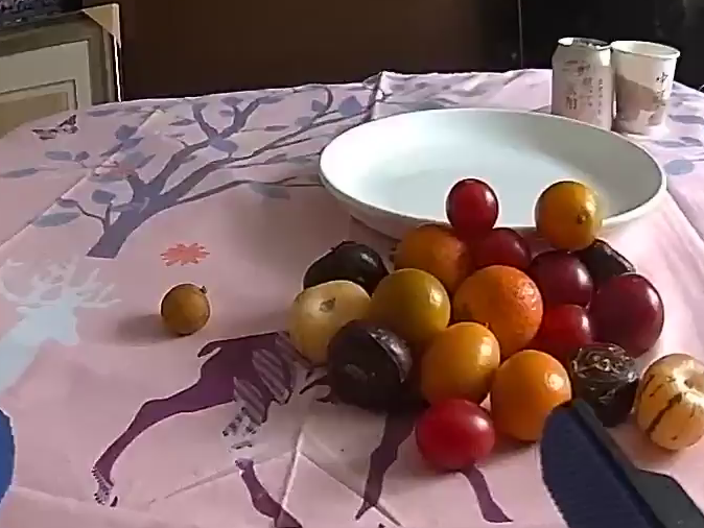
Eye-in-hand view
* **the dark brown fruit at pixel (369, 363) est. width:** 0.04 m.
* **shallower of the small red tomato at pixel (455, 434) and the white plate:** The small red tomato.
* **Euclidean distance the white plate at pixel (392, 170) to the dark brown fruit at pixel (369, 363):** 0.26 m.
